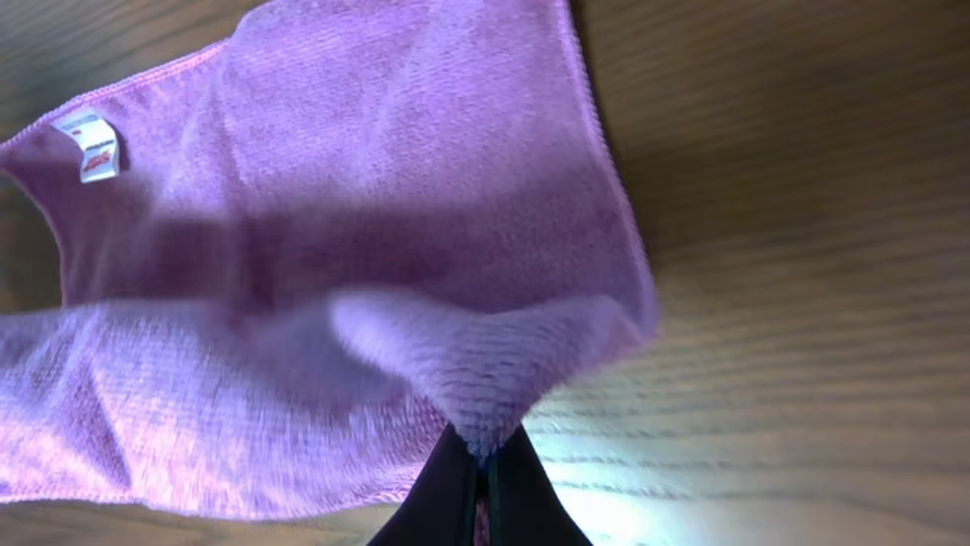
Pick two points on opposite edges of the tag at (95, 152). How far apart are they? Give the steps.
Real size ≈ 3.5 cm
Endpoints: (76, 112), (108, 178)
Apparent size = √((108 - 76)² + (178 - 112)²) = 73 px
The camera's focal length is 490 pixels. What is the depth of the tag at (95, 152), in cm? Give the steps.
Depth = focal length · real size / apparent size = 490 · 3.5 / 73 = 23.5 cm
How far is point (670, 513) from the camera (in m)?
0.156
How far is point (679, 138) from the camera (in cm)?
15.3
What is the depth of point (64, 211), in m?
0.255
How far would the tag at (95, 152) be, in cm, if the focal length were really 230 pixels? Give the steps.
Depth = focal length · real size / apparent size = 230 · 3.5 / 73 = 11.0 cm
